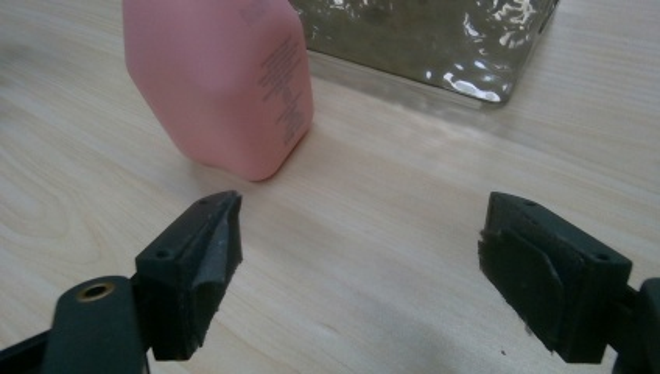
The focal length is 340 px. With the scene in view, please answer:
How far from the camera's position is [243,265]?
0.161 metres

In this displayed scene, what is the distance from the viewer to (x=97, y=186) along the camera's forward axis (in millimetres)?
200

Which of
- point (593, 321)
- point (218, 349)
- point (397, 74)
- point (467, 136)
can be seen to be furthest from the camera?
point (397, 74)

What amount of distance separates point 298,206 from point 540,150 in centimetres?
14.0

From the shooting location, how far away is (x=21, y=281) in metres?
0.165

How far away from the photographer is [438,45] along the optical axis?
0.677ft

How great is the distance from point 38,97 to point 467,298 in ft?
1.083

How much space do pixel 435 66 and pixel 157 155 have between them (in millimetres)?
185

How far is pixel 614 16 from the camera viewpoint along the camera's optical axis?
0.267 meters

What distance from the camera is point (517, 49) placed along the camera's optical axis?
0.188 metres

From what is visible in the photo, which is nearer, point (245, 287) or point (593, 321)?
point (593, 321)

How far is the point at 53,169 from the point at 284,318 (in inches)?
7.14

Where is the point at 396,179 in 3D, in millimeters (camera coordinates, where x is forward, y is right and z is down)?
(185, 36, -4)

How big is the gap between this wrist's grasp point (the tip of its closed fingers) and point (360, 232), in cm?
5.8

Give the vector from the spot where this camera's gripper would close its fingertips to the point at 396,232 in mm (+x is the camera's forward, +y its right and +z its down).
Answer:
(53, 24, 16)

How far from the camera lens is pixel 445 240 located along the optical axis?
0.161 meters

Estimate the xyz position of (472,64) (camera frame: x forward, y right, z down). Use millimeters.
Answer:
(205, 87, -74)

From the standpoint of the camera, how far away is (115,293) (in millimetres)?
61

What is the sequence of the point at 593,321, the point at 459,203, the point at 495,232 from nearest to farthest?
the point at 593,321
the point at 495,232
the point at 459,203

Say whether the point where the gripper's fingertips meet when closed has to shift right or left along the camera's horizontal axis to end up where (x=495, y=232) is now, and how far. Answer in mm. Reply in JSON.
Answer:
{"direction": "right", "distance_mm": 36}

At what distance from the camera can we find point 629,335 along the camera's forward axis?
60mm

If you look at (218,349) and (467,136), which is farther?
(467,136)

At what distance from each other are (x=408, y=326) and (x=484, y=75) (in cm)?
15.5

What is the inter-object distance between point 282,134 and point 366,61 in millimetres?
104

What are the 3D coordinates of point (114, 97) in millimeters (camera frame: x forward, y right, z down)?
(253, -162, -67)

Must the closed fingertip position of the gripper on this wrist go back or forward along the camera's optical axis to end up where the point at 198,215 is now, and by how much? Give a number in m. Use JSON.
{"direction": "back", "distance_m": 0.030}

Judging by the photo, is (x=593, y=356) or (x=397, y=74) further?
(x=397, y=74)
